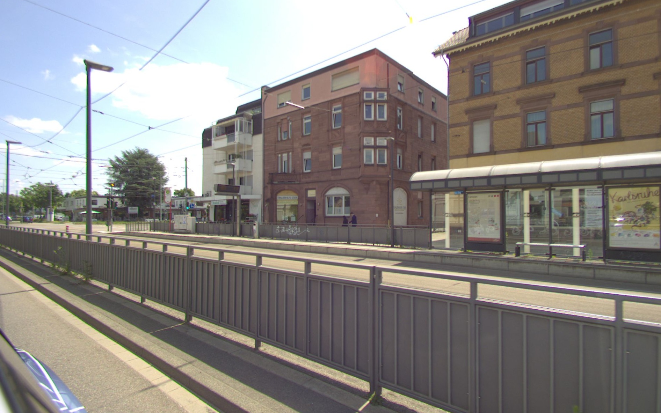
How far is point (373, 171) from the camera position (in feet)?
89.8

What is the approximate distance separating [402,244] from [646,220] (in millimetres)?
7734

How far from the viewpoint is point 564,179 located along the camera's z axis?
981 centimetres

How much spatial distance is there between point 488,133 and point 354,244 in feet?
40.2

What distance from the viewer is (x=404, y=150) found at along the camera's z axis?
31.0 meters

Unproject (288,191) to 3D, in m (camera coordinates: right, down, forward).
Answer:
(-4.00, -1.41, 32.97)

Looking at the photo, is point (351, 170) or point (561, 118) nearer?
point (561, 118)

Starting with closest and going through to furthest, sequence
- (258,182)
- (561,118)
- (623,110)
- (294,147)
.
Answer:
1. (623,110)
2. (561,118)
3. (294,147)
4. (258,182)

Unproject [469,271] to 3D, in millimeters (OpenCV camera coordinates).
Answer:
(4183, 1911, 10614)

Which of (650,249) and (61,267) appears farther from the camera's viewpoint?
(650,249)

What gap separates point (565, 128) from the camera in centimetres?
1953

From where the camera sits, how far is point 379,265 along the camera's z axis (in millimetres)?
12307

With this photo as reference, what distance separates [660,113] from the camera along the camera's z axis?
17084 mm

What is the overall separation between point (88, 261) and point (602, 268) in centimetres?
1199

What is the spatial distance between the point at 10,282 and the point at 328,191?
2390 centimetres

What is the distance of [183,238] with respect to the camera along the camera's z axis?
2422 centimetres

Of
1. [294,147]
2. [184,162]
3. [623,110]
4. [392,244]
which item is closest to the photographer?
[392,244]

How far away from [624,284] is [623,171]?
9.04 ft

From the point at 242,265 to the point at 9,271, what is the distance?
6245 mm

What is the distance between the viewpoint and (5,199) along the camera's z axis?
15.2 metres

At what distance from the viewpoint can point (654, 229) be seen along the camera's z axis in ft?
32.4

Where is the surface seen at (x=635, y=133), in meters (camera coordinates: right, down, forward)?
(15.20, -3.55, 17.62)

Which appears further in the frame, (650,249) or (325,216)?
(325,216)
